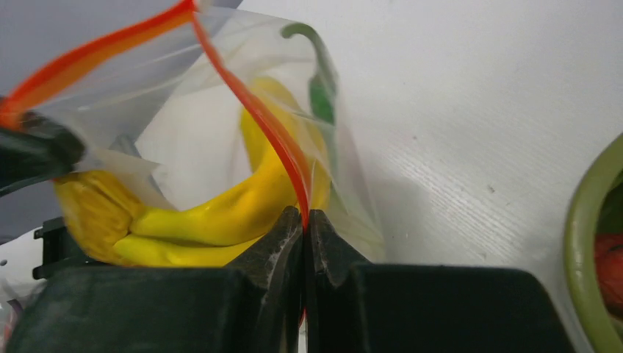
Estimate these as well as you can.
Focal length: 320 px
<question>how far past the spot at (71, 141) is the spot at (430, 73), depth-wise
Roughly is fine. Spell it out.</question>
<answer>Two hundred twenty-five millimetres.</answer>
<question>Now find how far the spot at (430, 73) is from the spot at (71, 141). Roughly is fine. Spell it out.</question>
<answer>Three hundred thirty-eight millimetres.</answer>
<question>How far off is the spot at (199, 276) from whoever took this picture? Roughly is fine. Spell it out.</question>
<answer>Thirty-four millimetres.</answer>
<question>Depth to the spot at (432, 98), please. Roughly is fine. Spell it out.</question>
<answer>Three hundred forty-three millimetres.</answer>
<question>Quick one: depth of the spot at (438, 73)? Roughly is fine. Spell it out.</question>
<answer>Three hundred forty-eight millimetres.</answer>
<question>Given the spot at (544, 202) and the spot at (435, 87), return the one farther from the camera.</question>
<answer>The spot at (435, 87).</answer>
